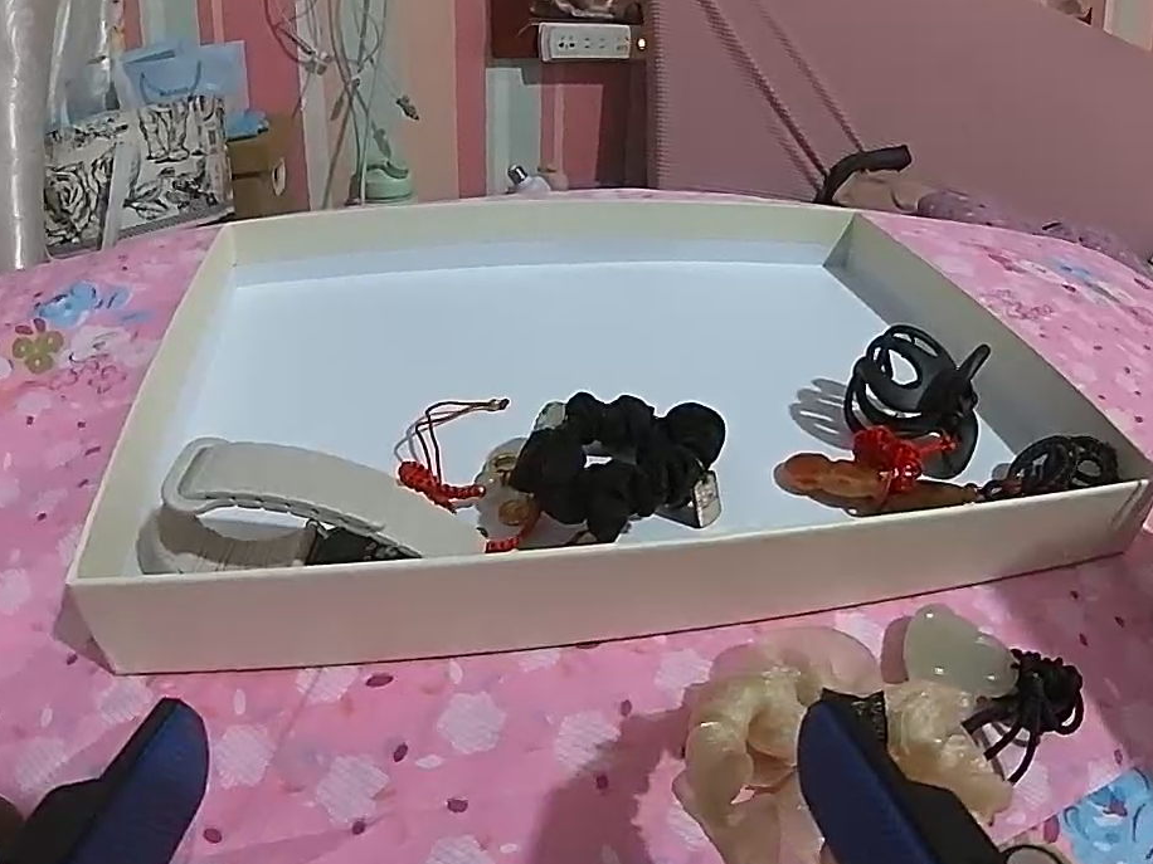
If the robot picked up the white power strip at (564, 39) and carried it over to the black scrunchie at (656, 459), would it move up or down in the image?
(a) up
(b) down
(b) down
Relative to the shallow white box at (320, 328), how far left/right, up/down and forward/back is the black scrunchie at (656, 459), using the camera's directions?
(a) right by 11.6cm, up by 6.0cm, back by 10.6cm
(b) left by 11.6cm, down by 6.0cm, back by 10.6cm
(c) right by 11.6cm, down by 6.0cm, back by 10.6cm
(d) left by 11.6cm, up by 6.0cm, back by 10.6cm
(c) right by 11.6cm, down by 6.0cm, back by 10.6cm
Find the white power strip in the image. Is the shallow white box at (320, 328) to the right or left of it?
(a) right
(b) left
(b) left
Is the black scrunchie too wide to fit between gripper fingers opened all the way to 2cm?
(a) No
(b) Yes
(b) Yes
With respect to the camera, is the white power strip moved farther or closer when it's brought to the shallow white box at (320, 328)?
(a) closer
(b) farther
(a) closer
